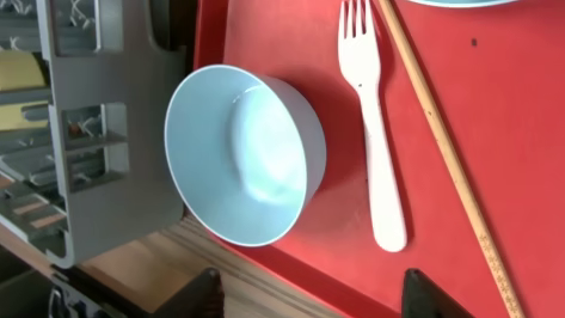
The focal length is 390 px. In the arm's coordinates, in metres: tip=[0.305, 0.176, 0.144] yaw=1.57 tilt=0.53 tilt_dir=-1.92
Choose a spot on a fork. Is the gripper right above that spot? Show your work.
Fork: at (358, 49)
Where the gripper would land: (438, 150)
Offset right in the picture ~ -0.048 m
Offset up in the picture ~ 0.054 m
Picture right, in the arm's axes = (cos(yaw), sin(yaw)) = (cos(1.57), sin(1.57)) = (0.001, 1.000)
Picture up, in the arm's axes = (-sin(yaw), cos(yaw)) = (-1.000, 0.001)
Move = offset right * picture right + offset up * picture up = -0.048 * (0.001, 1.000) + 0.054 * (-1.000, 0.001) = (-0.054, -0.048) m
New position = tip + move = (0.305, 0.176) + (-0.054, -0.048) = (0.251, 0.128) m
Length of the move = sqrt((-0.054)**2 + (-0.048)**2) = 0.072 m
Lined up (within 0.02 m)? 0.072 >= 0.02, so no
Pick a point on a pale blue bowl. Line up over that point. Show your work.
Pale blue bowl: at (245, 141)
Where the gripper would land: (438, 150)
Offset right in the picture ~ -0.144 m
Offset up in the picture ~ -0.015 m, ignoring height (the point only appears above the landing spot because of the viewpoint)
Picture right, in the arm's axes = (cos(yaw), sin(yaw)) = (cos(1.57), sin(1.57)) = (0.001, 1.000)
Picture up, in the arm's axes = (-sin(yaw), cos(yaw)) = (-1.000, 0.001)
Move = offset right * picture right + offset up * picture up = -0.144 * (0.001, 1.000) + (-0.015) * (-1.000, 0.001) = (0.015, -0.144) m
New position = tip + move = (0.305, 0.176) + (0.015, -0.144) = (0.320, 0.032) m
Length of the move = sqrt(0.015**2 + (-0.144)**2) = 0.145 m
Lined up before moving (within 0.02 m)? 0.145 >= 0.02, so no
